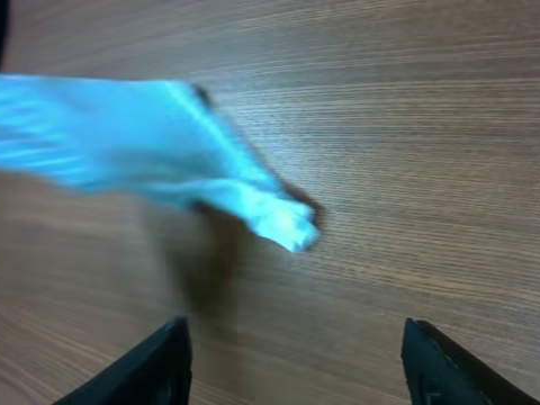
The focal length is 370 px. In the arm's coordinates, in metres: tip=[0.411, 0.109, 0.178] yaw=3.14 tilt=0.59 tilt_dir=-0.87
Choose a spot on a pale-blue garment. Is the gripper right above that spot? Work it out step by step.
Pale-blue garment: pixel (178, 159)
Spot straight below the gripper: (409, 252)
Offset right in the picture ≈ -0.193 m
Offset up in the picture ≈ 0.074 m
Picture right, in the arm's axes = (cos(yaw), sin(yaw)) = (cos(3.14), sin(3.14)) = (-1.000, 0.002)
Picture up, in the arm's axes = (-sin(yaw), cos(yaw)) = (-0.002, -1.000)
Move = offset right × picture right + offset up × picture up = -0.193 × (-1.000, 0.002) + 0.074 × (-0.002, -1.000) = (0.193, -0.074) m
Goal = tip + move = (0.411, 0.109) + (0.193, -0.074) = (0.604, 0.035) m
Distance to move = √(0.193² + (-0.074)²) = 0.207 m
Lined up (within 0.02 m)? 0.207 ≥ 0.02, so no
